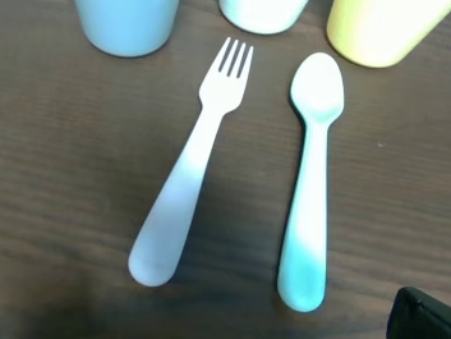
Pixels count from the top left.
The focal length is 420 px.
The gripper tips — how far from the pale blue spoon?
14.8 cm.
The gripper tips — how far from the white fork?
12.6 cm.
